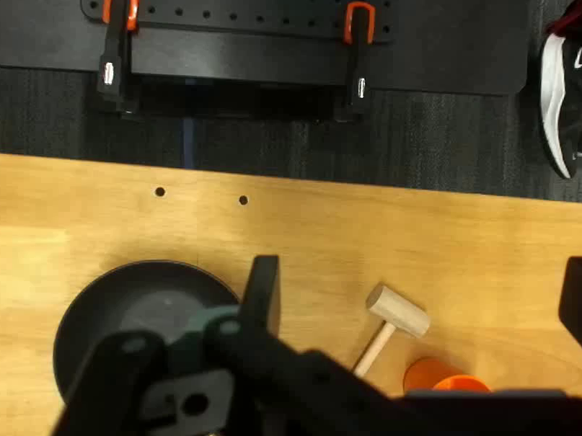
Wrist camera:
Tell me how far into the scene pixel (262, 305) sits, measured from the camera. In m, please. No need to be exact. 0.13 m
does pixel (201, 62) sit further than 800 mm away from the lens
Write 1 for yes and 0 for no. 0
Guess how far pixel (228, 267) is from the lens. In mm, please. 542 mm
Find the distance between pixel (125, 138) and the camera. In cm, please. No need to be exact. 125 cm
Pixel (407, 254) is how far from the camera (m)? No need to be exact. 0.55 m
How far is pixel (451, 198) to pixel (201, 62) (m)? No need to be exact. 0.29 m
